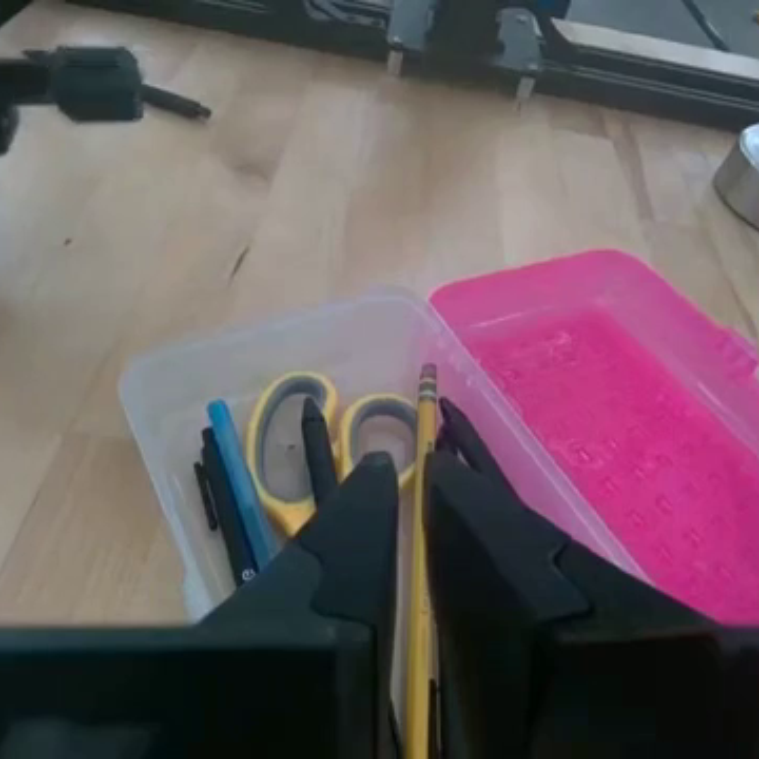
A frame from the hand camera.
(1) Poking the black pen at 222,498 so it moves away from the image's vertical centre line: left or right side?
1. right
2. left
Solution: 1. right
(2) Does a tool sliding straight from the black pen at 222,498 to the pencil at 429,407 move toward the image's left edge?
1. yes
2. no
Solution: 2. no
(3) Suppose the picture is mirrored left-to-right. Is the pencil at 429,407 then to the right or left of the blue pen at 218,412?
1. left
2. right
Solution: 1. left
